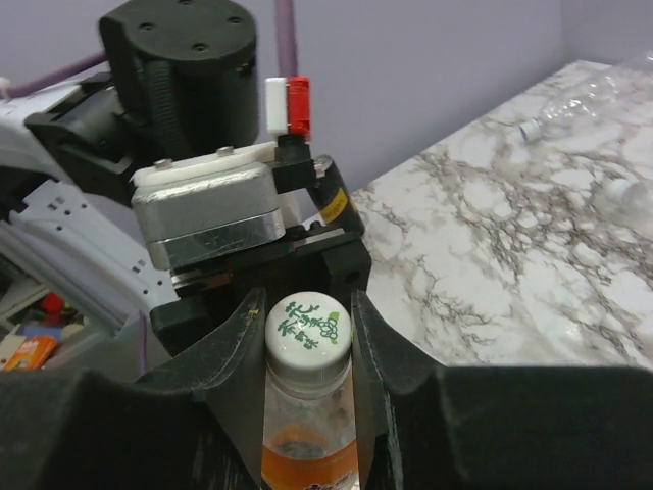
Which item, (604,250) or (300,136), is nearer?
(300,136)

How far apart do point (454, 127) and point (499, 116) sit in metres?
0.089

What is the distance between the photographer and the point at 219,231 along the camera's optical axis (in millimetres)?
120

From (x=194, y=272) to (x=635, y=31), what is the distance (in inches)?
31.64

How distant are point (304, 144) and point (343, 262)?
0.200ft

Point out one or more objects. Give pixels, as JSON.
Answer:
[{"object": "clear bottle", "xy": [587, 97]}]

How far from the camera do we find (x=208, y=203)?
0.116 metres

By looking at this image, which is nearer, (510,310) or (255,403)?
(255,403)

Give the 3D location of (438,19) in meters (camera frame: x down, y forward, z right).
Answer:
(-0.391, 0.684, 0.188)

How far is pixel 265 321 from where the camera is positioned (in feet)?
0.423

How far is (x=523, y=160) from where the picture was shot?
62.5 cm

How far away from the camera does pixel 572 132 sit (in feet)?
2.037

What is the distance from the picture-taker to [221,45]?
0.553ft

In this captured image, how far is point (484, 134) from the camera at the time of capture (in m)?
0.721

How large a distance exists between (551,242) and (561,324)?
0.121 meters

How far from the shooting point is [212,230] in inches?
4.69

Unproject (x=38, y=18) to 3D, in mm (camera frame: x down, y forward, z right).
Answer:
(-302, 525, -385)

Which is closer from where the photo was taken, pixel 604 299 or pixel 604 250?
pixel 604 299
